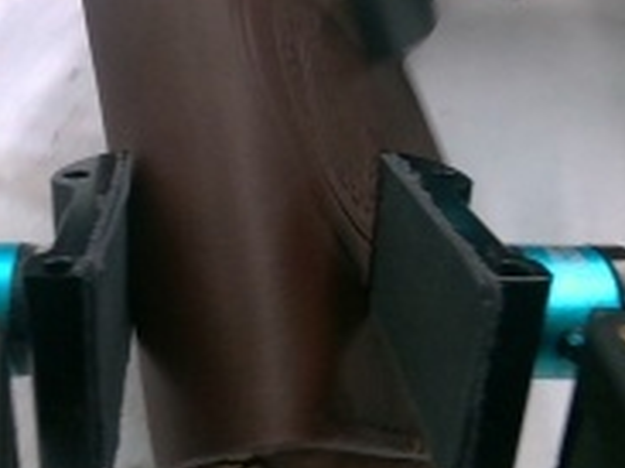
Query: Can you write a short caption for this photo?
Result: Two dark gripper jaws are positioned on either side of a smooth brown object.
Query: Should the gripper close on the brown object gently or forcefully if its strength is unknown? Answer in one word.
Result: Gently
Query: Which is farther away in this picture, pixel column 350, row 124 or pixel column 592, row 162?
Result: pixel column 592, row 162
Query: Please determine whether pixel column 561, row 39 is closer to the camera than pixel column 305, row 356. Answer yes or no.
Result: No
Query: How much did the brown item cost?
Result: The photo doesn't show a price, so I can't tell what it cost.
Query: farther from camera: pixel column 452, row 73 than the point at column 257, row 124? Answer yes or no.
Result: Yes
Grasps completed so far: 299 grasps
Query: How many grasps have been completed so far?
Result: 299 grasps
